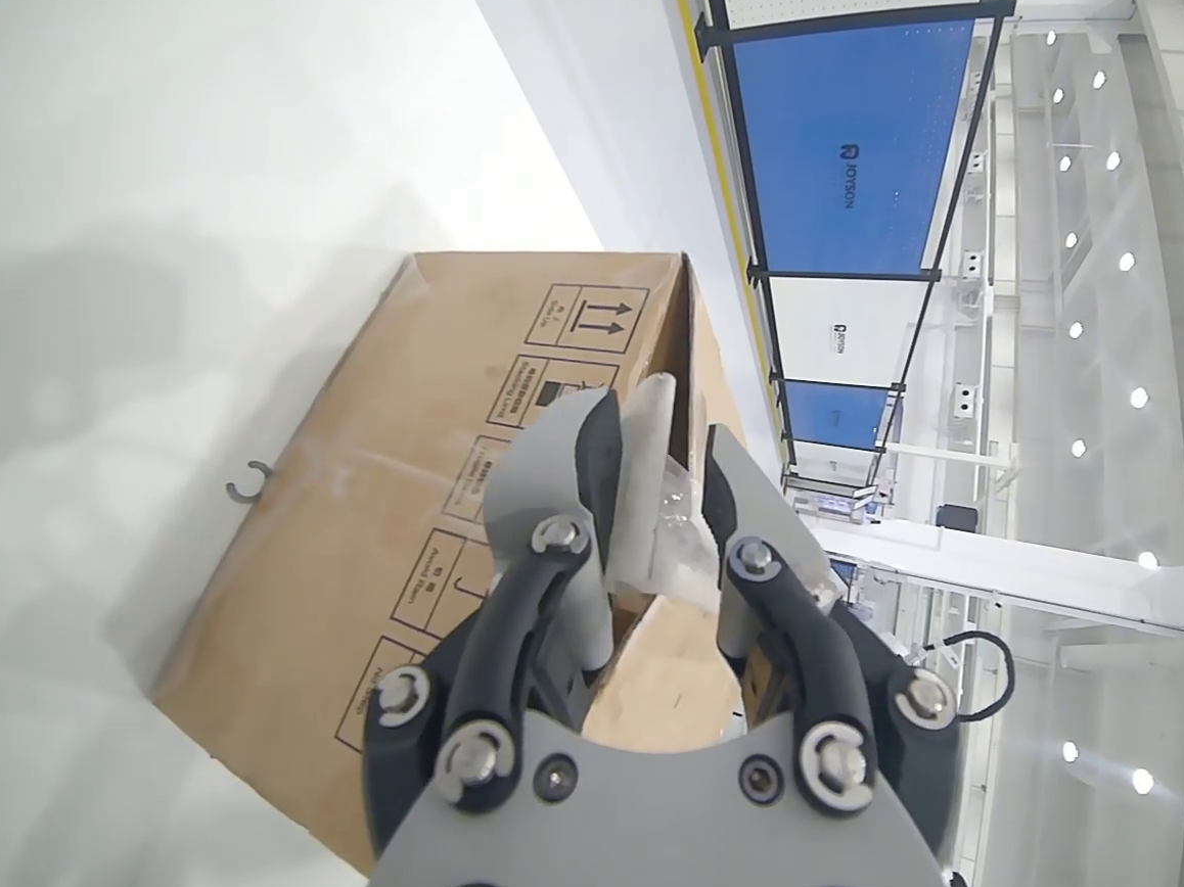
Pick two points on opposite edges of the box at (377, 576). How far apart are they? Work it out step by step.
Real size ≈ 24.4 cm
Edges: (223, 763), (645, 254)
Apparent size = √((645 - 223)² + (763 - 254)²) = 661 px
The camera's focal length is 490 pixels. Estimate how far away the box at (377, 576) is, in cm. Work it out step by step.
Depth = focal length · real size / apparent size = 490 · 24.4 / 661 = 18.1 cm
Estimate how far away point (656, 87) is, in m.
1.729
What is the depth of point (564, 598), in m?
0.087
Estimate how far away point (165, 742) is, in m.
0.188
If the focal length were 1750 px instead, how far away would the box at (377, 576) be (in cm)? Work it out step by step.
Depth = focal length · real size / apparent size = 1750 · 24.4 / 661 = 64.6 cm
